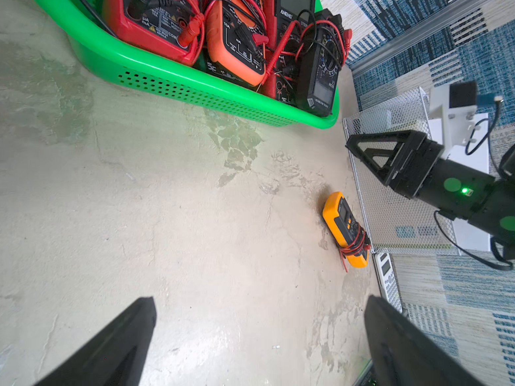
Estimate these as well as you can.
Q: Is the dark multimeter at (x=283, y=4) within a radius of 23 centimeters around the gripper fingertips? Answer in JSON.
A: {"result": false}
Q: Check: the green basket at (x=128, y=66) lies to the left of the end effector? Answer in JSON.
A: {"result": true}
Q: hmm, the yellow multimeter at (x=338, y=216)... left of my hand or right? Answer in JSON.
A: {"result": "right"}
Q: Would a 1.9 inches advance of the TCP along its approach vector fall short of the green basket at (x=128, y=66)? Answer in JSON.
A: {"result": true}
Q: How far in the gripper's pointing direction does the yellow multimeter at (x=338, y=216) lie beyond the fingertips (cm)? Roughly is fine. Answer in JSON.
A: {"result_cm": 28}
